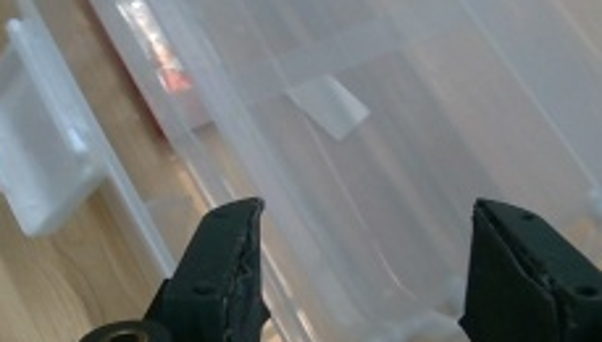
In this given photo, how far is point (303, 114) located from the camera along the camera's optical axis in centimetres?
34.7

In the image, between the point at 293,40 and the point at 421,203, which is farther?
the point at 293,40

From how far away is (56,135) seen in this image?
0.725 ft

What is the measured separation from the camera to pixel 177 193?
0.310 m

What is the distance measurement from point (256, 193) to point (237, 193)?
0.033ft

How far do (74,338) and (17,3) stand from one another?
198 mm

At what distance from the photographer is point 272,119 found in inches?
13.42

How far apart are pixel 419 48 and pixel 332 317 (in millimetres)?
193

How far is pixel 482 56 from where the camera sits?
0.398m

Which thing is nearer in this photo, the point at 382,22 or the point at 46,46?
the point at 46,46

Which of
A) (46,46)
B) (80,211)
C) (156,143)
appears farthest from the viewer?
(156,143)

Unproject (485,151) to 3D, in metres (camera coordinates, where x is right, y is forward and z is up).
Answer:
(0.118, 0.365, 0.012)

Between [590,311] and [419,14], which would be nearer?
[590,311]

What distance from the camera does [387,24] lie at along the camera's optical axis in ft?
1.279

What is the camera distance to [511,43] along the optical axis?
0.411 m

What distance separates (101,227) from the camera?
0.959 ft

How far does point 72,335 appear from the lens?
266 millimetres

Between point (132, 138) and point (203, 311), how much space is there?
262mm

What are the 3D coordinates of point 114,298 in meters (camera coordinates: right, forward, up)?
(-0.091, 0.278, -0.063)

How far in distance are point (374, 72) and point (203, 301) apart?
12.40 inches

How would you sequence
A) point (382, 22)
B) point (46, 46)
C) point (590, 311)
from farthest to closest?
point (382, 22) → point (46, 46) → point (590, 311)

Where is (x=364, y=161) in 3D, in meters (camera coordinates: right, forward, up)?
(0.038, 0.342, 0.005)

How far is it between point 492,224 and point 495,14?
0.364 meters
